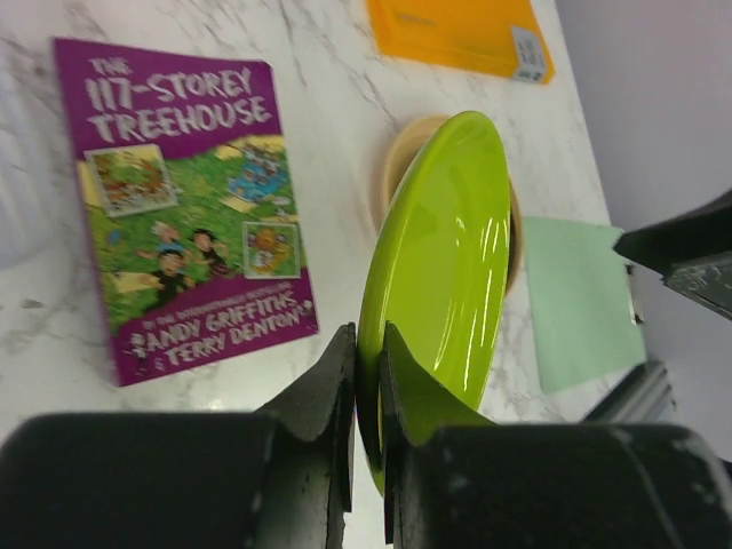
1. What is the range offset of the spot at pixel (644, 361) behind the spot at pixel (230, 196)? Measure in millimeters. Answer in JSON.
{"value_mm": 435}
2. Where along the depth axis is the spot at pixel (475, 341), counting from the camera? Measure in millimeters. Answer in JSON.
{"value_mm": 227}
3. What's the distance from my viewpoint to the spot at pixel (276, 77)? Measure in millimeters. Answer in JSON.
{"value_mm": 355}
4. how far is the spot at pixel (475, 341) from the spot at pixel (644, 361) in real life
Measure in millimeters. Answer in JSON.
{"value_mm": 645}
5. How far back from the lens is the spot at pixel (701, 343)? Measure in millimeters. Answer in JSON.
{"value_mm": 718}
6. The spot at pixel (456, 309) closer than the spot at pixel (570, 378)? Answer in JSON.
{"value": true}
